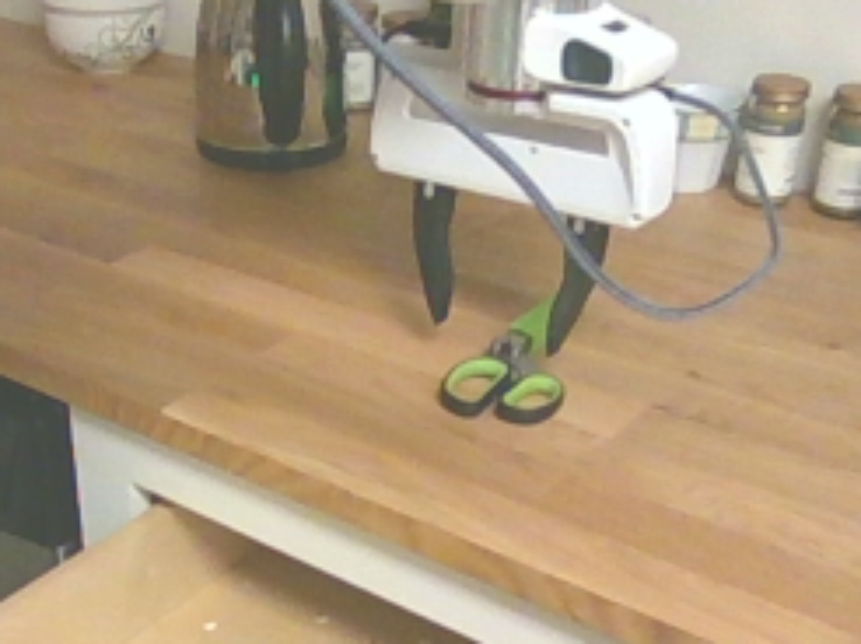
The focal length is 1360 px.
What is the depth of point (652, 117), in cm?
75.6
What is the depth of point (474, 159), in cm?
83.7
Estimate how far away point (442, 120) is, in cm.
84.2
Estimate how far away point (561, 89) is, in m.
0.771
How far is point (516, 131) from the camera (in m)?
0.813
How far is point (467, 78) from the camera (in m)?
0.819
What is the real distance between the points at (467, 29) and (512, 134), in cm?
7.0
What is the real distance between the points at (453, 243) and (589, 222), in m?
0.108
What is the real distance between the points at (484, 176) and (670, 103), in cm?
11.8
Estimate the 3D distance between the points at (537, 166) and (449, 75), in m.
0.079
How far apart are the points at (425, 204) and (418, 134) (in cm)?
4.7
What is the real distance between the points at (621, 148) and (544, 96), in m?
0.057
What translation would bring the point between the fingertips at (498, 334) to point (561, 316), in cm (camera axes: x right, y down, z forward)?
3.1, -0.6, -4.9
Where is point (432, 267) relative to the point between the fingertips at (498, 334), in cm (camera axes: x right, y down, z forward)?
-4.3, -4.4, 0.3
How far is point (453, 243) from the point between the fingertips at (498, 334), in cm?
6.7
